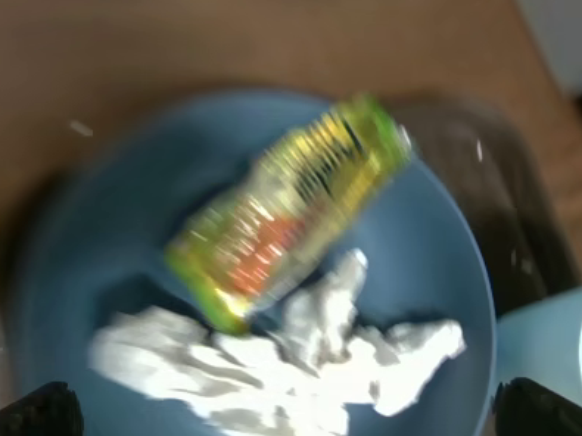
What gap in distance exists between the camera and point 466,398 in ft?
0.71

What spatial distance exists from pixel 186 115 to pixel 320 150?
6.6 centimetres

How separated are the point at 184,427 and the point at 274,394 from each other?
5.1 centimetres

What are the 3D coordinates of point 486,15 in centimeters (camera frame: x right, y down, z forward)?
(13.6, -14.1, 33.8)

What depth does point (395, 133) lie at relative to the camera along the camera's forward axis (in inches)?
8.12

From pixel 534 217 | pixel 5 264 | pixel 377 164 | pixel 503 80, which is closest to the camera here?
pixel 377 164

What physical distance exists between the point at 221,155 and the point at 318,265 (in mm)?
77

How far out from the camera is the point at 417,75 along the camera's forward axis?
12.24 inches

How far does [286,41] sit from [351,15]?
0.164 ft

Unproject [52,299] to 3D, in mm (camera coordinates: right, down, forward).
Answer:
(-104, 36, 205)

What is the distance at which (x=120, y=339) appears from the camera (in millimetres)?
197

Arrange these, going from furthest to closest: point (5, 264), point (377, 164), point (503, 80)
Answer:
point (503, 80), point (5, 264), point (377, 164)

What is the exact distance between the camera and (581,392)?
0.18 meters

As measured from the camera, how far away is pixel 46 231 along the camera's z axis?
7.88 inches

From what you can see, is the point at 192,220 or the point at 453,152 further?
the point at 453,152

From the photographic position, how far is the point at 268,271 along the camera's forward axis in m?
0.22

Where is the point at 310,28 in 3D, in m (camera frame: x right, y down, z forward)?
(0.012, -0.118, 0.303)

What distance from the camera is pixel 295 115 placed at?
0.23 meters

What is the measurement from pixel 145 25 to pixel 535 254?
0.27 m

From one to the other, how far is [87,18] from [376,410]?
10.24 inches

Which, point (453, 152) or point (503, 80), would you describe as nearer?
point (453, 152)

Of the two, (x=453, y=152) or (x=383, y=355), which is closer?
(x=383, y=355)

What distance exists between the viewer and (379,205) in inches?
9.51
